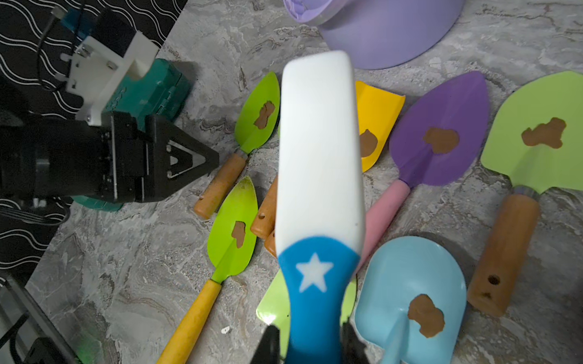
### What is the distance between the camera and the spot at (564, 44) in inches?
Estimated at 8.9 inches.

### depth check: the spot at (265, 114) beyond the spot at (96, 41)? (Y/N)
Y

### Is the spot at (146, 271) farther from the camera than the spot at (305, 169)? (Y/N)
Y

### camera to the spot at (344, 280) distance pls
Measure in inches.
About 3.1 inches.

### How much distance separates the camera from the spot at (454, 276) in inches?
Maybe 7.4 inches.

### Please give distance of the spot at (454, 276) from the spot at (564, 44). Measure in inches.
Around 8.6 inches, point to point.

